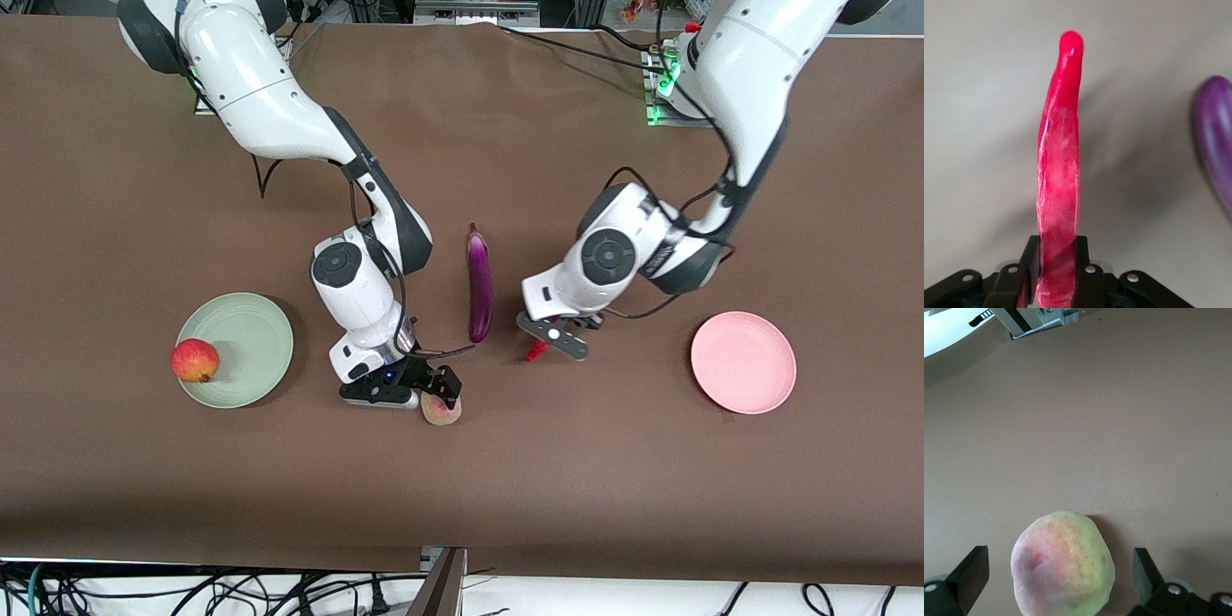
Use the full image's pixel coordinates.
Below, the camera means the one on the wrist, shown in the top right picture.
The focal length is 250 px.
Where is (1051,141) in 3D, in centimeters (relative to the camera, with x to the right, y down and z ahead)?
(-1.4, -0.7, 13.1)

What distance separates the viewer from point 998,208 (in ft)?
0.738

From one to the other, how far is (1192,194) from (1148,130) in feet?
0.253

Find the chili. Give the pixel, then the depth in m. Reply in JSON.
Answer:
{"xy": [1058, 161], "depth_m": 0.133}

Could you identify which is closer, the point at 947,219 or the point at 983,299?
the point at 983,299

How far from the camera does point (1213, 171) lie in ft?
0.706

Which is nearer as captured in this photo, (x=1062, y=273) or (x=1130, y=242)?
(x=1062, y=273)

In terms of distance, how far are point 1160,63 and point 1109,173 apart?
10.4 centimetres

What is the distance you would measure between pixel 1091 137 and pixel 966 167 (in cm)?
11.3

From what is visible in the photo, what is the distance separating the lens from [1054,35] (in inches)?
7.91

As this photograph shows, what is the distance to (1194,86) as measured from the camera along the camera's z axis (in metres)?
0.217

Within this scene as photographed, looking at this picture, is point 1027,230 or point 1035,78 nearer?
point 1035,78

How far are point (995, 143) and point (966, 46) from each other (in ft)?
0.266

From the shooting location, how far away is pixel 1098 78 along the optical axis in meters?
0.210

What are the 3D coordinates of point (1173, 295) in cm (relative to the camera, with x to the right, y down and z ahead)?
(3.8, 5.6, 9.8)

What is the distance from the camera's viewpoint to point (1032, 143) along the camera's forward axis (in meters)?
0.216

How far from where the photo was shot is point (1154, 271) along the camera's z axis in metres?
0.250

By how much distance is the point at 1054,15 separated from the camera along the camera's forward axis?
7.79 inches
